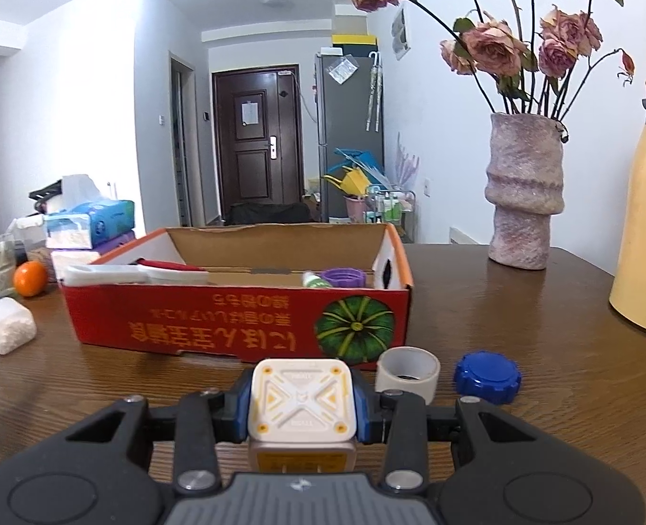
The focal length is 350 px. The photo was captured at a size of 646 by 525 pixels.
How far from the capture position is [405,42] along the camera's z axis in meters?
1.857

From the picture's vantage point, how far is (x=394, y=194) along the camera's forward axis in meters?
1.972

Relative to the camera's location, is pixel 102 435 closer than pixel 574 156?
Yes

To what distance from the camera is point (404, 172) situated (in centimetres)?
229.0

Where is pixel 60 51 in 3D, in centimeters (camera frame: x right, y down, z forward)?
(-226.1, -196.5, 205.8)

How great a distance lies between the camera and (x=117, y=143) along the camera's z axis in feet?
7.825

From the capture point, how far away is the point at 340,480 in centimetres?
5.3

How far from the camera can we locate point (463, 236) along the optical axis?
1380mm

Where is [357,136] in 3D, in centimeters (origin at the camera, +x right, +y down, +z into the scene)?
(30.7, -109.6, 293.1)

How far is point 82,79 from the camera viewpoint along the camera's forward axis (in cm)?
217.6

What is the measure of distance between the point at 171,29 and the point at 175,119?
3.401ft

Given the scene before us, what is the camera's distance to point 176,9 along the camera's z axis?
9.513ft

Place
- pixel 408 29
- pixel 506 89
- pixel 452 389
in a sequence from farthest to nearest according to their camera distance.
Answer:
pixel 408 29
pixel 506 89
pixel 452 389

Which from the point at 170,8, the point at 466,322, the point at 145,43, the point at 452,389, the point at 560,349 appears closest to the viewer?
the point at 452,389

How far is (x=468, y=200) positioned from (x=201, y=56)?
13.568 ft

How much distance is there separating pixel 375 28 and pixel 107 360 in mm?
3446

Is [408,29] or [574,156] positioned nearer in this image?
[574,156]

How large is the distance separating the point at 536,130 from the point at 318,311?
429 mm

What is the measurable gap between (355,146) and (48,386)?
2994 millimetres

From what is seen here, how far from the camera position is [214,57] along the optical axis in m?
4.097

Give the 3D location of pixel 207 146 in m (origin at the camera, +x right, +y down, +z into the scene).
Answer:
(-1.467, -1.516, 4.232)

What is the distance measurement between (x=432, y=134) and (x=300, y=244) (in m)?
1.498
